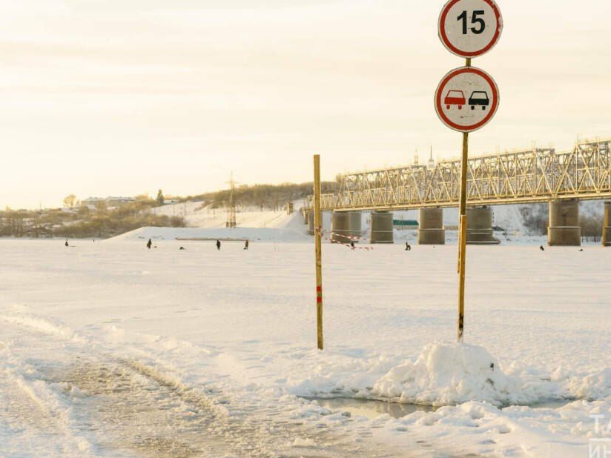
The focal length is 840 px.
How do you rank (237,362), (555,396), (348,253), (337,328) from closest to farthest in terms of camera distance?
1. (555,396)
2. (237,362)
3. (337,328)
4. (348,253)

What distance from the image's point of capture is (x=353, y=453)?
671 centimetres

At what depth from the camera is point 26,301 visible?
786 inches

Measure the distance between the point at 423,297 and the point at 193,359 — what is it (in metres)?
10.6

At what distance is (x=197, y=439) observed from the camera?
7.06 m

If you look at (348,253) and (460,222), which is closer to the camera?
(460,222)

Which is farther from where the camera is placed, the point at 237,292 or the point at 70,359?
the point at 237,292

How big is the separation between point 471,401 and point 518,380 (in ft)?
3.30

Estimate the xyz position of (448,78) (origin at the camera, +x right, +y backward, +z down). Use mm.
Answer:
(1647, -9791, -1729)

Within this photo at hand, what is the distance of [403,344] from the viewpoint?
12246 mm

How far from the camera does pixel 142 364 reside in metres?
10.9

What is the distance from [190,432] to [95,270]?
27.9 metres

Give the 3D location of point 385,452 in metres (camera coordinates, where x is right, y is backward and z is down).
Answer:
(0.63, -6.77, 1.76)

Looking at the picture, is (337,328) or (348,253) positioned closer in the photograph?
(337,328)

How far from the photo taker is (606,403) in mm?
8384

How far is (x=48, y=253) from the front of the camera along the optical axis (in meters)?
59.7

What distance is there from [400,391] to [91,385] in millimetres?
3448

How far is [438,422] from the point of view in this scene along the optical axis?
7.64 metres

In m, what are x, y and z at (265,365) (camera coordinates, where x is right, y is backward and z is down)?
(-0.50, -10.57, 1.70)

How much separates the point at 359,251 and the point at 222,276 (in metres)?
39.1

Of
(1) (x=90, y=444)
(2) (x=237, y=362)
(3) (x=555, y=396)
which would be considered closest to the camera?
(1) (x=90, y=444)

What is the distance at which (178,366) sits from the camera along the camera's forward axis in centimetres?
1074

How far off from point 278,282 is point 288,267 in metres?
11.7
